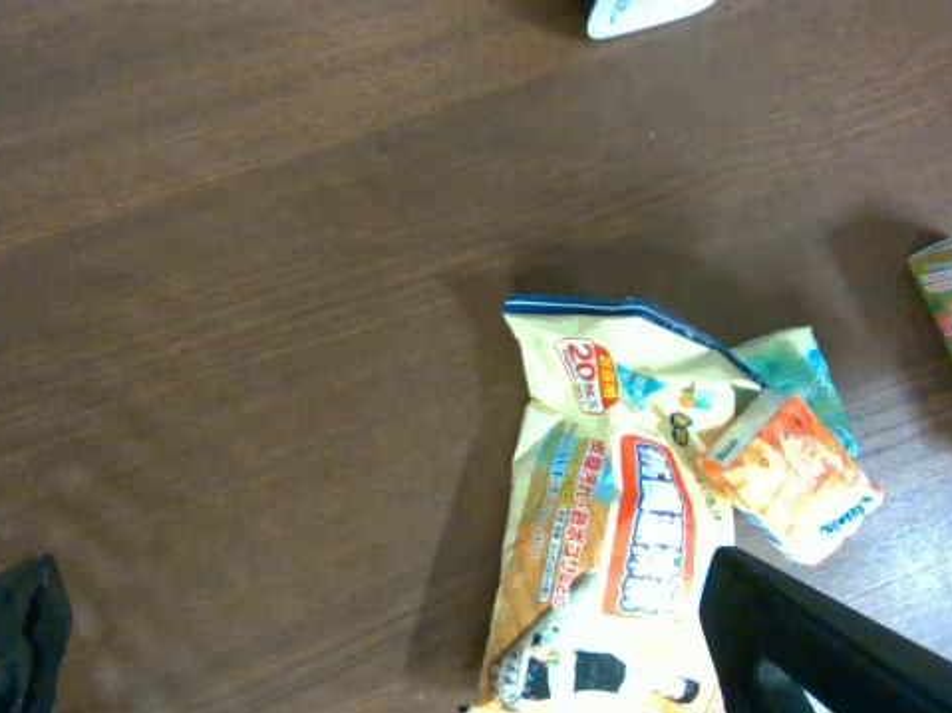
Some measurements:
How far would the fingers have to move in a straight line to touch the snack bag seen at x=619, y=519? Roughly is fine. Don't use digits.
Two hundred twenty-eight millimetres.

